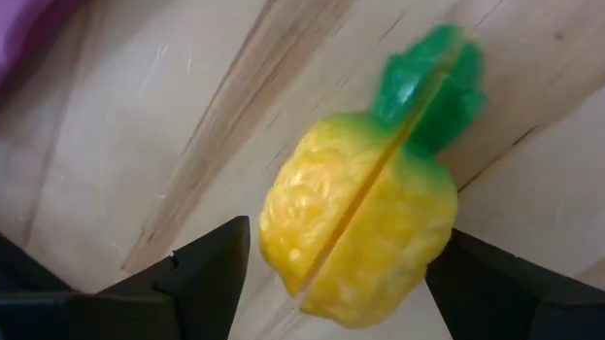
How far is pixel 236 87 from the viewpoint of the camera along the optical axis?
14.5cm

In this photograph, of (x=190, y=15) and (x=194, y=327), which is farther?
(x=190, y=15)

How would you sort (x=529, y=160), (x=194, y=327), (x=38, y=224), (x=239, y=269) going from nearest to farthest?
(x=194, y=327) → (x=239, y=269) → (x=529, y=160) → (x=38, y=224)

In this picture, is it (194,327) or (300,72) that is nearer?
(194,327)

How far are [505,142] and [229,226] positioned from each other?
0.385ft

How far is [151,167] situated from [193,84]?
5.3cm

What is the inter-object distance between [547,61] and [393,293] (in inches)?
4.35

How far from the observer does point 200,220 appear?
175 mm

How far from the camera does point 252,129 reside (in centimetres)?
15.1

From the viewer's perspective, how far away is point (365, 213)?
0.248 feet

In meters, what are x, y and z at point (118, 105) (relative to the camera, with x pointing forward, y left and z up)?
(0.157, 0.092, 0.032)

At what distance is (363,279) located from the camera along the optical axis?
0.08 m

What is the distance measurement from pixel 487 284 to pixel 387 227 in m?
0.03

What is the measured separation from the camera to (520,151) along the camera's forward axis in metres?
0.13

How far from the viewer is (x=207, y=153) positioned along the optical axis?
16.0cm

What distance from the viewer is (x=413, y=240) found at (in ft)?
0.25

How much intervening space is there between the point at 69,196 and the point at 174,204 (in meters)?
0.07

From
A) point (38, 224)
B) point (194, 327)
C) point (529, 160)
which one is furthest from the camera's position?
point (38, 224)

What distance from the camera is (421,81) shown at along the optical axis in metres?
0.08

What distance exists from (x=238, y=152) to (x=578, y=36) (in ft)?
0.48

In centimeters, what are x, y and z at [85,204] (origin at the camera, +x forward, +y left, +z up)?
(18.3, 12.7, -2.0)

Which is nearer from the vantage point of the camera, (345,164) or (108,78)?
(345,164)

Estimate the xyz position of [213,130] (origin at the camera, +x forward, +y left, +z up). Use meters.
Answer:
(0.155, 0.044, 0.019)
